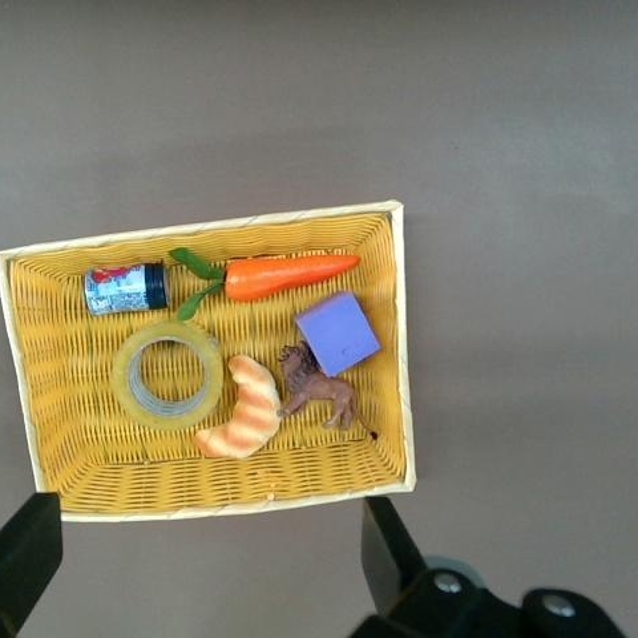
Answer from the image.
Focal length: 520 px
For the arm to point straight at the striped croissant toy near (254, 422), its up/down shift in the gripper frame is 8.9 cm down.
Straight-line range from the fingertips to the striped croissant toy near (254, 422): 37.8 cm.
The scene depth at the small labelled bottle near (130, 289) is 50.8 cm.
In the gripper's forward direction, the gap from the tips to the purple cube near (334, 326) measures 34.7 cm.
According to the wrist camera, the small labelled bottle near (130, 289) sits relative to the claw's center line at 5.1 cm up.
